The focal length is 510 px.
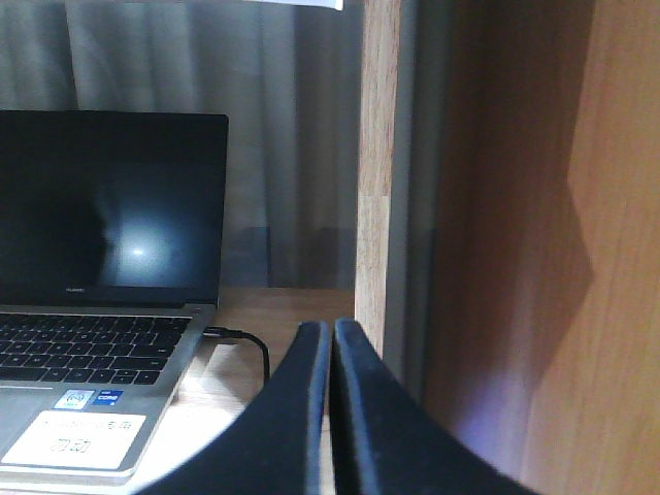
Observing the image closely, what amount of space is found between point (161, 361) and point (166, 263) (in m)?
0.134

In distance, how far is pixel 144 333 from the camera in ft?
1.603

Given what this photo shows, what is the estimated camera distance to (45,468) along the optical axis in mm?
333

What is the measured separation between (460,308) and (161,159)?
1.337 feet

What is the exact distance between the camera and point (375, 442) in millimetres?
70

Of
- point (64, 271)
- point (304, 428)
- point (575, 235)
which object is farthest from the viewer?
point (64, 271)

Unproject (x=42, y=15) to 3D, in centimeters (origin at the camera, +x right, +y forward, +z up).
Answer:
(-35.3, 64.5, 27.0)

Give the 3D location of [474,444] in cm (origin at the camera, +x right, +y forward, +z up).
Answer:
(12.5, 42.7, -17.9)

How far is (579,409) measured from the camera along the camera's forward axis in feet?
1.248

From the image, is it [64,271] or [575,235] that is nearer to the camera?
[575,235]

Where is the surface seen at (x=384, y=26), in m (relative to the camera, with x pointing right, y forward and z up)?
(0.029, 0.255, 0.102)

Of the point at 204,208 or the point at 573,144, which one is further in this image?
the point at 204,208

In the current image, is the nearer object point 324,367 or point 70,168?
point 324,367

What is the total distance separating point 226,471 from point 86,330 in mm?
488

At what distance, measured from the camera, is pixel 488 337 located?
1.773ft

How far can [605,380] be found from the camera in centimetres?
35.3

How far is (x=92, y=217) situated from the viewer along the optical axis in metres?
0.555

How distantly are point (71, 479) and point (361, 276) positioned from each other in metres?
0.233

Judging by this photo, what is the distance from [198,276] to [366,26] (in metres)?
0.362

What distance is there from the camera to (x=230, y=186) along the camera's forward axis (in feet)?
2.206

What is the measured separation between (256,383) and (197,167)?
0.819 ft

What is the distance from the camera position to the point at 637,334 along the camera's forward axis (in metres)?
0.321

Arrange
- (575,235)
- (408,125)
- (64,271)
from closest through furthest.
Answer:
(575,235)
(64,271)
(408,125)
